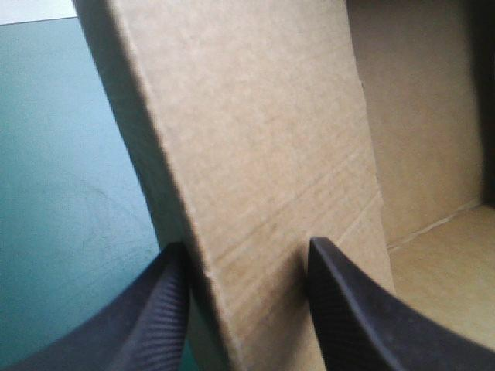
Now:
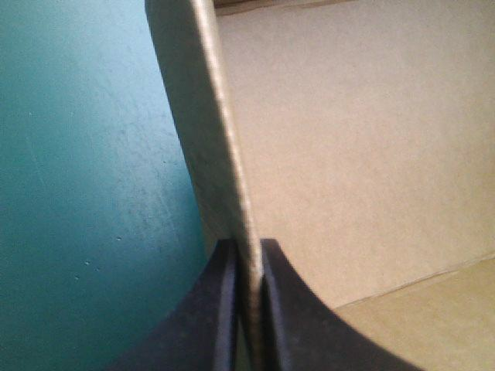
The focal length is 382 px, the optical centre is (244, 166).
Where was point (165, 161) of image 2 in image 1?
hidden
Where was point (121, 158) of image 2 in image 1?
hidden
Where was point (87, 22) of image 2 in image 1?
[114, 163]
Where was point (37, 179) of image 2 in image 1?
[74, 306]
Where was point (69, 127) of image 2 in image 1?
[101, 254]
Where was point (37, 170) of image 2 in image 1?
[74, 297]
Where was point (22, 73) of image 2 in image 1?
[59, 209]
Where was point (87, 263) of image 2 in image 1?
out of view
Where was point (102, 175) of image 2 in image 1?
hidden
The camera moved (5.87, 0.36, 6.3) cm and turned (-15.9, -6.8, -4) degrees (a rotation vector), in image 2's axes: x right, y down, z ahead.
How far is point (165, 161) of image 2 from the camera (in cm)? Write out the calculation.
In image 1: hidden, so can't triangulate
Depth: about 34.7 cm
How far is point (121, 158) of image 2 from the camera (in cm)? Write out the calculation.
In image 1: hidden, so can't triangulate
Depth: about 34.2 cm
